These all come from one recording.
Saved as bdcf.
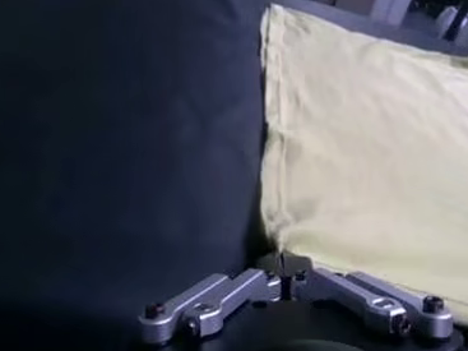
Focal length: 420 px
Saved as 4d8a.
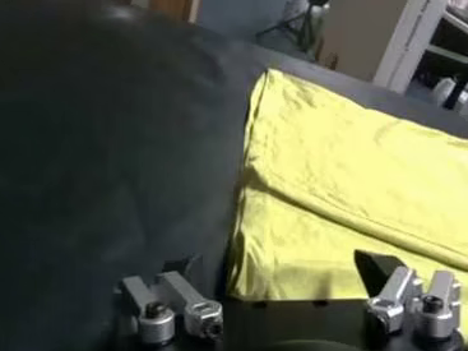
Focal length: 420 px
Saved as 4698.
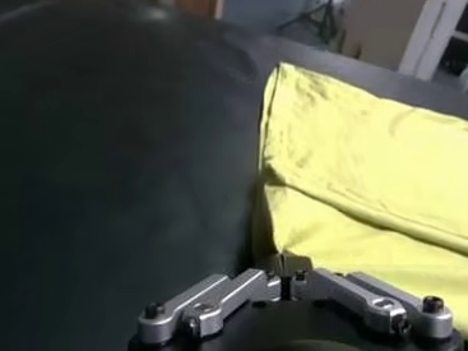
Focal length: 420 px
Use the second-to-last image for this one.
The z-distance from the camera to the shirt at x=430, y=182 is 380 millimeters.
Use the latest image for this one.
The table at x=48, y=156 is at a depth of 282 millimeters.
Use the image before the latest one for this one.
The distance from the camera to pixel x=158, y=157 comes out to 305 millimeters.
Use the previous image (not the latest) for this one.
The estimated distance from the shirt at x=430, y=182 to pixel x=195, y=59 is 276 millimeters.
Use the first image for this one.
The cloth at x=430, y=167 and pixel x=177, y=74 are 262 millimeters apart.
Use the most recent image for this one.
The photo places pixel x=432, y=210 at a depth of 313 millimeters.
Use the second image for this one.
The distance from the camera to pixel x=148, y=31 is 490 millimeters.
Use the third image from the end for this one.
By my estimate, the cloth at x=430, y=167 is 388 millimeters from the camera.
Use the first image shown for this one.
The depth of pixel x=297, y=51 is 501 millimeters.
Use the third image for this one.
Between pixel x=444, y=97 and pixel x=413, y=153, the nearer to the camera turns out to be pixel x=413, y=153.
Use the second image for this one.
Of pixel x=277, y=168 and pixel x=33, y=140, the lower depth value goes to pixel x=33, y=140.
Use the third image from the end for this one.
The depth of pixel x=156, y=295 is 245 millimeters.
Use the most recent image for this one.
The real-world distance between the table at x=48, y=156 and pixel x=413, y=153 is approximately 302 millimeters.
